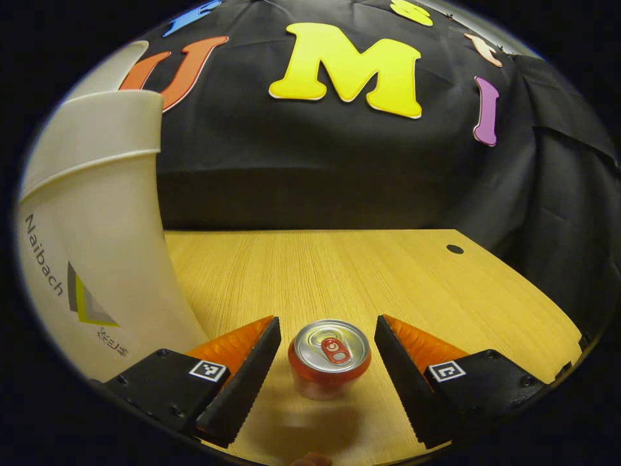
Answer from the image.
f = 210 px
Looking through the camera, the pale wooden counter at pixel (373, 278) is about 0.338 meters away.
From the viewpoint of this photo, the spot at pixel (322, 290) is 0.310 meters away.
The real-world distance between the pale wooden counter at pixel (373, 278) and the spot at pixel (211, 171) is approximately 0.397 meters.
